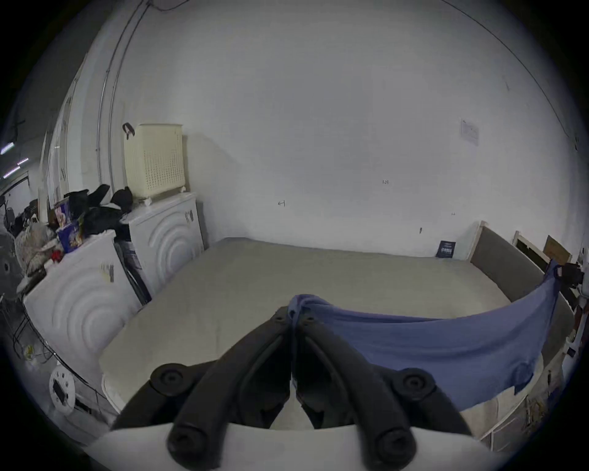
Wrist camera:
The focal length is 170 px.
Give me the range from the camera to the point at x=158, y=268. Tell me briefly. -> The z-distance from the camera to the point at x=158, y=268 is 29.6 in.
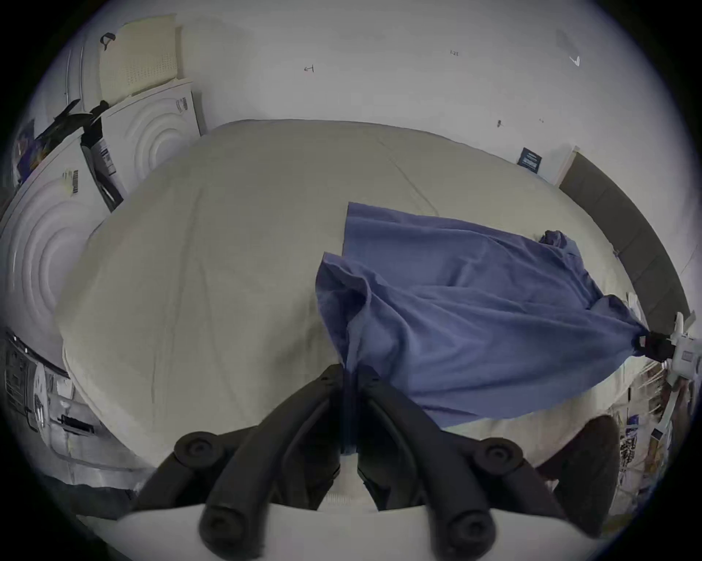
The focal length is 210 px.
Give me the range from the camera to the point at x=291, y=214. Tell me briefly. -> The z-distance from the camera to the point at x=291, y=214 is 12.0 in.
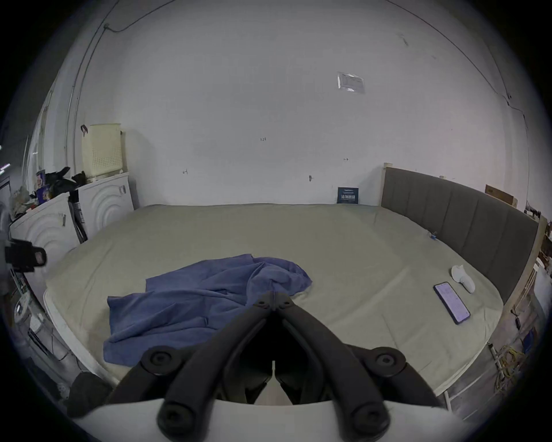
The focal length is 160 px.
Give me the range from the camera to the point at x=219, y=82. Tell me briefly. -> The z-distance from the camera to the point at x=219, y=82 is 35.0 in.
